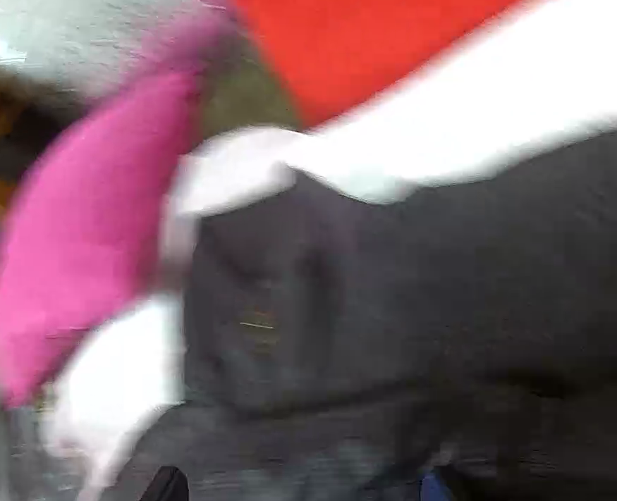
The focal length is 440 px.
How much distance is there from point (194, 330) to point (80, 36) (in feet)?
1.873

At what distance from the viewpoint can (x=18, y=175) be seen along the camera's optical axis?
0.621m

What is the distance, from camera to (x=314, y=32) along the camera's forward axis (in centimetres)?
38.3

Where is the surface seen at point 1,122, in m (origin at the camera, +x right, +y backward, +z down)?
(-0.532, -0.616, -0.264)

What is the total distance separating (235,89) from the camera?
2.171ft

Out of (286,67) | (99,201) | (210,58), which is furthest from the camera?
(210,58)

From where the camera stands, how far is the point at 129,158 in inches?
15.20

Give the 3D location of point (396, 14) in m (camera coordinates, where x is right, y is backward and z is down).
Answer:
(0.074, -0.334, -0.210)

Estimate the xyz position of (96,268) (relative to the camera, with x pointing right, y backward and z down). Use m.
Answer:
(-0.164, -0.310, 0.008)

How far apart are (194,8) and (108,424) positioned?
0.561m

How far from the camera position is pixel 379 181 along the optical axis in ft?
0.876

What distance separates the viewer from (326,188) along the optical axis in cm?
26.0

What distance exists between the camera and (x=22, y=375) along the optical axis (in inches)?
16.55

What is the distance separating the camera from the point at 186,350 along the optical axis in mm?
261

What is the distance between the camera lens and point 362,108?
376 millimetres

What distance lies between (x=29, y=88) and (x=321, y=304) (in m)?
0.722

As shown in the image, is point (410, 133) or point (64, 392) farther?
point (64, 392)

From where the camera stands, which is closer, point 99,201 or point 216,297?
point 216,297

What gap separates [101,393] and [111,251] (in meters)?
0.192

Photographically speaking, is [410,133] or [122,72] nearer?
[410,133]

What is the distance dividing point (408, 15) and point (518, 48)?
0.404 ft

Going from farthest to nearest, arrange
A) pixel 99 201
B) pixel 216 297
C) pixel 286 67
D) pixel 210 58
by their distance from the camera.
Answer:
1. pixel 210 58
2. pixel 286 67
3. pixel 99 201
4. pixel 216 297

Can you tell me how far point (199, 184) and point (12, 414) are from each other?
0.449m
